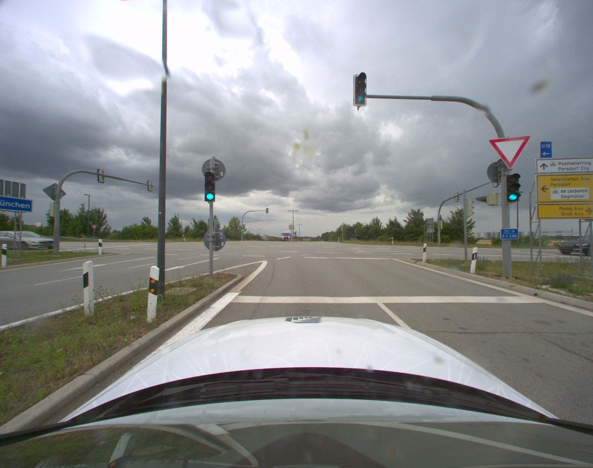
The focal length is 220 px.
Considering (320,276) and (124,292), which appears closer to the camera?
(124,292)

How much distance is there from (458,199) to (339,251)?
17.0 metres

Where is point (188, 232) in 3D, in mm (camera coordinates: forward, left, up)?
(45393, 23029, -66)

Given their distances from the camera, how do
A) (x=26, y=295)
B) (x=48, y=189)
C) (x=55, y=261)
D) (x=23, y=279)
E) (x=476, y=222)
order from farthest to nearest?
(x=476, y=222)
(x=48, y=189)
(x=55, y=261)
(x=23, y=279)
(x=26, y=295)

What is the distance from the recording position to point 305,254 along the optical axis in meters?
15.8

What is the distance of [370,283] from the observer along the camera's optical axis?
22.5 feet

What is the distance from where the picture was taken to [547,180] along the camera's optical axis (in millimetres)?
8452

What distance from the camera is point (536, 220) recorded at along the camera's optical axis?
8.55 meters

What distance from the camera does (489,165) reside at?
7.85 metres

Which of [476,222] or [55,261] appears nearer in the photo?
[55,261]

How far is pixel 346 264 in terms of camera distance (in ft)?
36.1

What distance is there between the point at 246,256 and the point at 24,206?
1269 centimetres

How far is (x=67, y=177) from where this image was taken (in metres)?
14.7

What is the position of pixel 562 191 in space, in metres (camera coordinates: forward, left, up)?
(8.41, -9.93, 1.53)

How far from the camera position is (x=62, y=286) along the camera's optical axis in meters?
6.52

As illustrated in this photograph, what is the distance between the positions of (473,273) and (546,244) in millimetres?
36460

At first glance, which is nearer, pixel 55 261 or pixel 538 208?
pixel 538 208

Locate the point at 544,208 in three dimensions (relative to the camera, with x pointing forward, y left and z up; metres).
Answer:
(8.45, -9.29, 0.89)

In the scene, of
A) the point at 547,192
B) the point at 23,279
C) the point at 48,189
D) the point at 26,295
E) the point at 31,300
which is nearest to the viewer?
the point at 31,300

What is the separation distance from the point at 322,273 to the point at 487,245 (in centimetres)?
3068

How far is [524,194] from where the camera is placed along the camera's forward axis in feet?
28.7

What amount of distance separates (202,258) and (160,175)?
899cm

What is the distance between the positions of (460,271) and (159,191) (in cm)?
993
